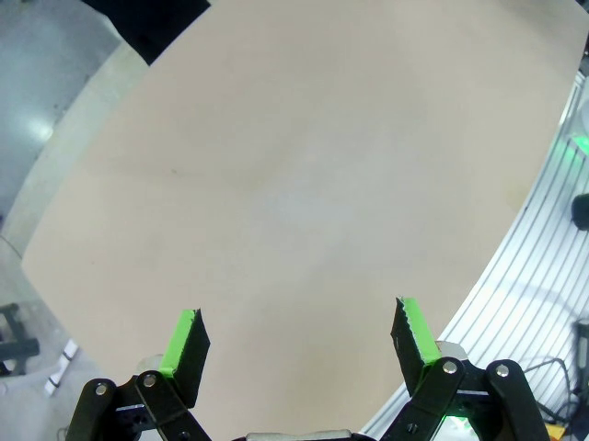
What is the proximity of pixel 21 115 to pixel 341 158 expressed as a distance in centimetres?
216.2

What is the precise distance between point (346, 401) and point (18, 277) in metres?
1.997

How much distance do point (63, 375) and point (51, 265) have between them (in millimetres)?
1445

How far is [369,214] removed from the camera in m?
0.434

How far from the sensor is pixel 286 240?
0.437 meters

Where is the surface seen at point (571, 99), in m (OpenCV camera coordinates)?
(0.516, -0.235, 0.434)

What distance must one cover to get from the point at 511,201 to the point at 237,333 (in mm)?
437

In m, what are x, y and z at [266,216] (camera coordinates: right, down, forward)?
(-0.037, -0.012, 0.442)

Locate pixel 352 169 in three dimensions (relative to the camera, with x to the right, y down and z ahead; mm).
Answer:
(79, -75, 441)

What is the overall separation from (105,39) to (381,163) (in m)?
1.939

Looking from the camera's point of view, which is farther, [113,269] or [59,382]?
[59,382]

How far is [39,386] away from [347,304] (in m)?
2.012

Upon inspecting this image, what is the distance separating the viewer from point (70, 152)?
1450mm

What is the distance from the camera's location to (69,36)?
1560mm

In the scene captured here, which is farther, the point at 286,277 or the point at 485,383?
the point at 286,277

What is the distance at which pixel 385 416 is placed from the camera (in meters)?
0.516

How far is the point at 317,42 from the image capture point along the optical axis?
1.527 feet

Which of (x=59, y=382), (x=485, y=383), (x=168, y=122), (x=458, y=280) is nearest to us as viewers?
(x=485, y=383)

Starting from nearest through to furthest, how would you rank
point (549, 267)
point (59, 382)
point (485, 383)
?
point (485, 383), point (549, 267), point (59, 382)

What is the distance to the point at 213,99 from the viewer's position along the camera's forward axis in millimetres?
465

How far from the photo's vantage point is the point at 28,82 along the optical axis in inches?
60.71

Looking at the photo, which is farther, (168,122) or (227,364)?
(168,122)

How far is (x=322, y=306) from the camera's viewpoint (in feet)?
1.396
